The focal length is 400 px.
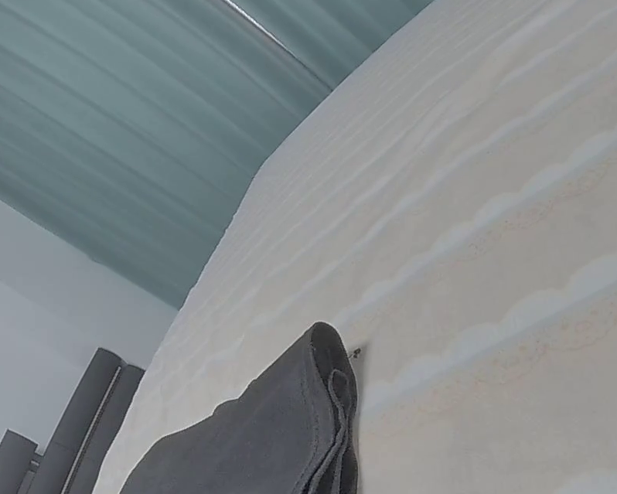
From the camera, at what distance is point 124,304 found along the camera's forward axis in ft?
7.524

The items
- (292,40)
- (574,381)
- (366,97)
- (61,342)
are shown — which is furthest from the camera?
(61,342)

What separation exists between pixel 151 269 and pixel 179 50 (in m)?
1.240

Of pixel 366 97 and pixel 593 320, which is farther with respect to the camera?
pixel 366 97

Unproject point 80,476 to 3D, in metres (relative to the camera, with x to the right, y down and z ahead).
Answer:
(-1.120, 1.003, 1.555)

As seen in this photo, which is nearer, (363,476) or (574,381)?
(574,381)

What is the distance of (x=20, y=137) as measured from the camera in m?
1.924

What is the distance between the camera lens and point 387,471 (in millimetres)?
139

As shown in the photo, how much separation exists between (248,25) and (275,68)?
19.6 cm

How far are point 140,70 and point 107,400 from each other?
158.6 cm

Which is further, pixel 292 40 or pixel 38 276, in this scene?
pixel 38 276

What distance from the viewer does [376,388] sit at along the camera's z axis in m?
0.180

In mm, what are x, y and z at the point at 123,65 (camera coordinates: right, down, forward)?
(-788, -810, 1674)

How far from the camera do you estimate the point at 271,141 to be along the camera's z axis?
69.88 inches

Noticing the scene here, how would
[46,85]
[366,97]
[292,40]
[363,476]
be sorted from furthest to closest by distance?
[46,85], [292,40], [366,97], [363,476]

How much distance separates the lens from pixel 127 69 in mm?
1683

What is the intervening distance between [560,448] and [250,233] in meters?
0.683

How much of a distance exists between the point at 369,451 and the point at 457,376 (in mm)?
50

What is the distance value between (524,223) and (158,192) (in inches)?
81.02

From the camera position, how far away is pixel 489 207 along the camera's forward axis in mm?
205

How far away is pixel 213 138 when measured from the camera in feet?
5.963

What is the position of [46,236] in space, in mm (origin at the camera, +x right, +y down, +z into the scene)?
(-1542, -135, 2217)

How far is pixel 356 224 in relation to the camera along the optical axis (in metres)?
0.339
